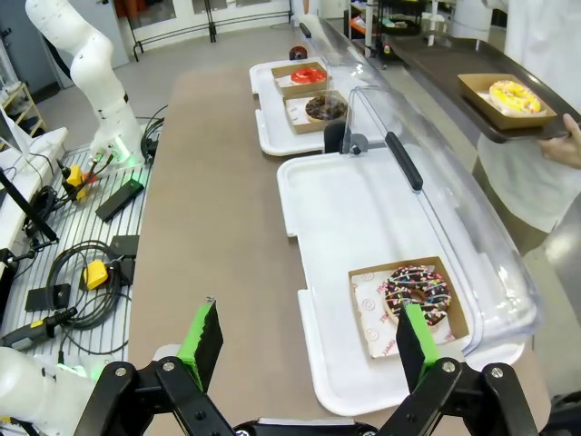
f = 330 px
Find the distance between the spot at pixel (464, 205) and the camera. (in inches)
12.8 in
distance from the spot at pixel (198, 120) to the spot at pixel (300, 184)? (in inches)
14.5 in
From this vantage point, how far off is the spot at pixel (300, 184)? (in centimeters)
60.3 cm
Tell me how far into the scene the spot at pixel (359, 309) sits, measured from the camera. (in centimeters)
44.3 cm
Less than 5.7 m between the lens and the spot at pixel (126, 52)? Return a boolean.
true
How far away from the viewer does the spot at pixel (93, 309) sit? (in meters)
0.628 m
